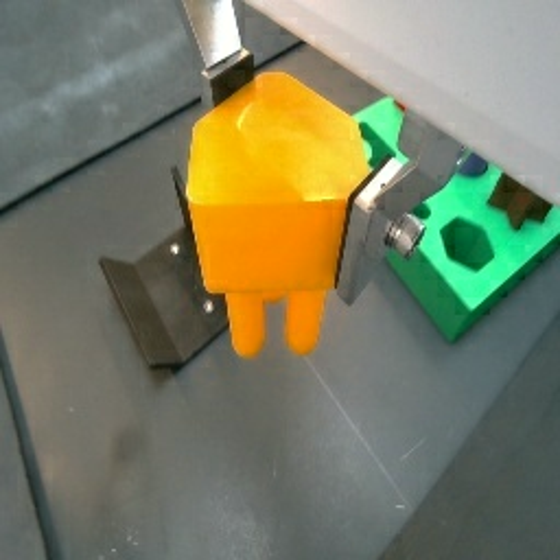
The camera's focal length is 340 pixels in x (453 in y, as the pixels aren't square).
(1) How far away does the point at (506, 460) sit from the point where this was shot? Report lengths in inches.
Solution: 10.4 in
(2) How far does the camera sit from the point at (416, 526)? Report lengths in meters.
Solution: 0.265 m
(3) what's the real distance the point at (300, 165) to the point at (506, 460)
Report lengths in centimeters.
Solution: 26.6 cm
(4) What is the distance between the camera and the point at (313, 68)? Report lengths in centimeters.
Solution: 57.5 cm
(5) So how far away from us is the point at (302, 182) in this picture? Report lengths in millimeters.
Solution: 112 mm
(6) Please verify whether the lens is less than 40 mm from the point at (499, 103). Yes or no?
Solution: no
